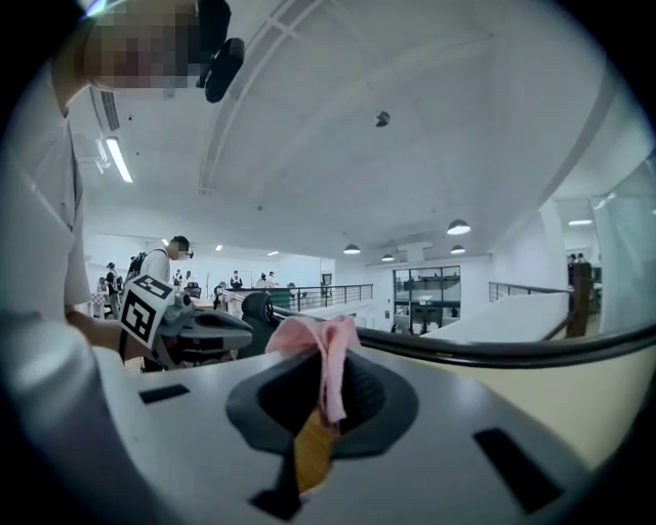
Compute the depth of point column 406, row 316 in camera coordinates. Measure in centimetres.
616.0 cm
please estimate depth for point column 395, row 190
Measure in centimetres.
339.8 cm
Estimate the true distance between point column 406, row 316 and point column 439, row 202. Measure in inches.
187.0 in
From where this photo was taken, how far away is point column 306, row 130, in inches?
80.8 in
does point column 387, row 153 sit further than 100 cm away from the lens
yes
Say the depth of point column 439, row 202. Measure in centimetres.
354.2 cm
